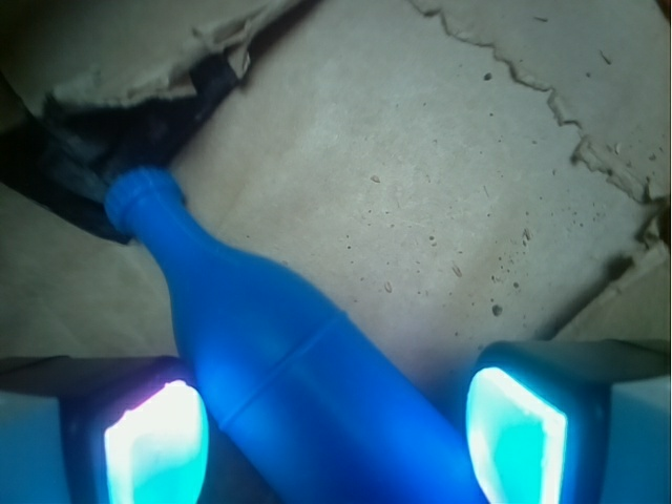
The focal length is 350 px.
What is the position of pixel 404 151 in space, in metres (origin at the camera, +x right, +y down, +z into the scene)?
(0.022, -0.027, 0.088)

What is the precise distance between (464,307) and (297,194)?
50 millimetres

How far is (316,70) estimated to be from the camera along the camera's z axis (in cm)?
9.2

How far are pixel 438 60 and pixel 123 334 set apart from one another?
115 millimetres

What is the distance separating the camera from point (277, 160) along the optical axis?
93 millimetres

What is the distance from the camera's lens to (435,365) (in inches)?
3.22

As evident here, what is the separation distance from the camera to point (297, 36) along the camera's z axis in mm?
93

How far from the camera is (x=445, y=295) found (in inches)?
3.25

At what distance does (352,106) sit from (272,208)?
0.112ft

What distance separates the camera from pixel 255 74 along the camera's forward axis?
0.095 metres

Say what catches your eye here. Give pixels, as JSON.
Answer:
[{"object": "bag", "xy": [450, 158]}, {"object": "bottle", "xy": [284, 358]}]

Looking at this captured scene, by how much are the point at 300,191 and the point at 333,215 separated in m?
0.011

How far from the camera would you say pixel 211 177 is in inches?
3.80

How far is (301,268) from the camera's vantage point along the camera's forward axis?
0.089 meters

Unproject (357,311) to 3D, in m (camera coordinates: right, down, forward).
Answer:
(0.009, 0.013, 0.086)
